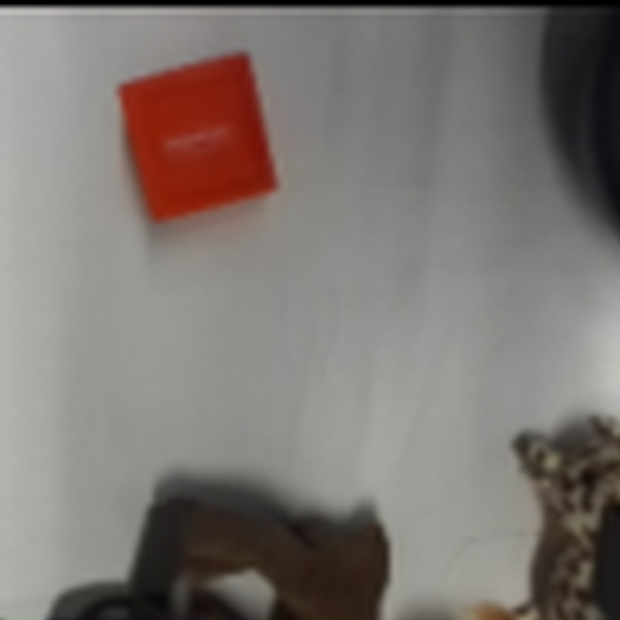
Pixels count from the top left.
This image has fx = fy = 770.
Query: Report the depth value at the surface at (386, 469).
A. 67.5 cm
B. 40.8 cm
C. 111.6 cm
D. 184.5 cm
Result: B. 40.8 cm
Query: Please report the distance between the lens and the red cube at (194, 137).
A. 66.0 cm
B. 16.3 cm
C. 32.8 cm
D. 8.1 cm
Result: C. 32.8 cm
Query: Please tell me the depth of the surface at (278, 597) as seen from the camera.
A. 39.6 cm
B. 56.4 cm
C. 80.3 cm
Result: A. 39.6 cm
